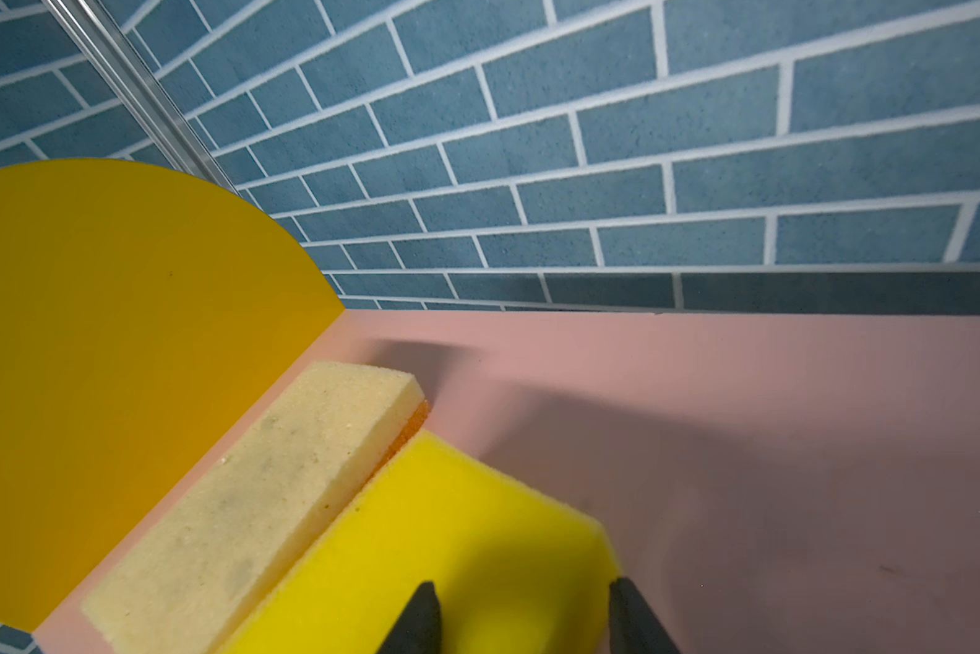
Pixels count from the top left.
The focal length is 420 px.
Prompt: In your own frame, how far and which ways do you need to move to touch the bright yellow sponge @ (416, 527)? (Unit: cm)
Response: 2.5 cm left, 0.5 cm up, 1.5 cm forward

